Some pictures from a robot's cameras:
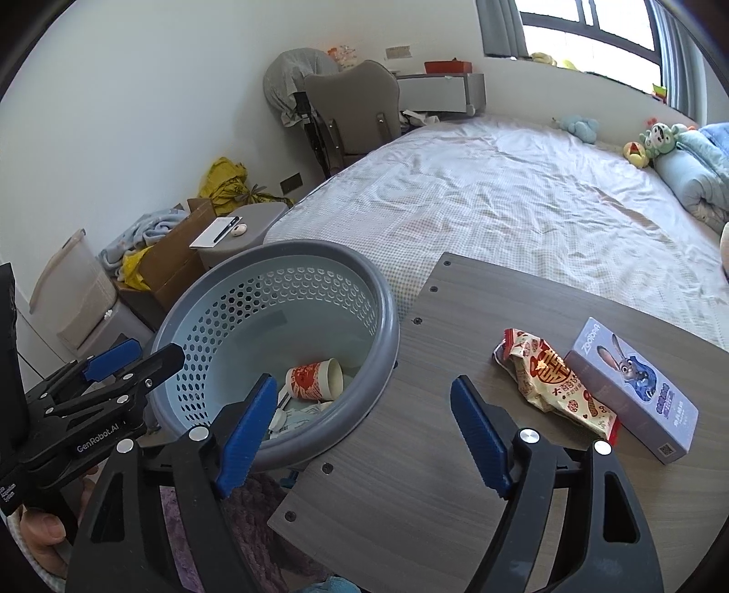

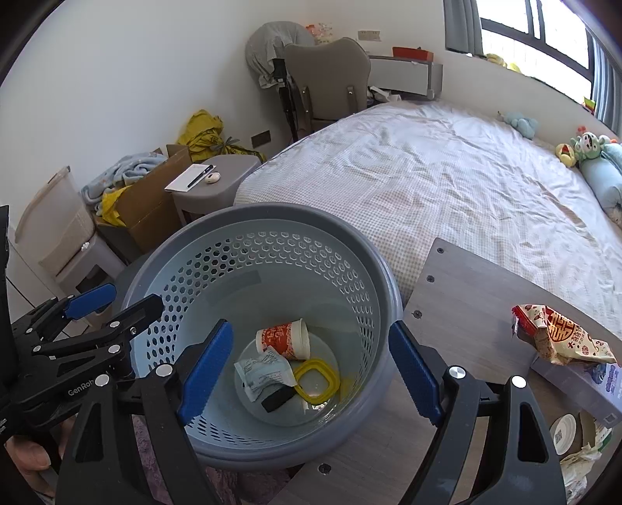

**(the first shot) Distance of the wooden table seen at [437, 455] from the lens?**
About 16.5 cm from the camera.

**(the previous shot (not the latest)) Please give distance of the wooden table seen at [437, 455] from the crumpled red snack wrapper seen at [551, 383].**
That's roughly 9.8 cm.

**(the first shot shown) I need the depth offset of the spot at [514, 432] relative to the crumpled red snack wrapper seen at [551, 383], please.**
-9.1 cm.

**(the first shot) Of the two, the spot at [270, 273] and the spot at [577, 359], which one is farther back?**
That's the spot at [270, 273].

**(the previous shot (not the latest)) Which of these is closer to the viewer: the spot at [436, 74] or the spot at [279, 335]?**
The spot at [279, 335] is nearer.

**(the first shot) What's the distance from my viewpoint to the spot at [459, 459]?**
Somewhere near 16.0 cm.

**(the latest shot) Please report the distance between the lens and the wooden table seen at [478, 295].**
Close to 18.8 cm.

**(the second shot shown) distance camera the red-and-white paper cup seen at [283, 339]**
That's 36.4 cm.

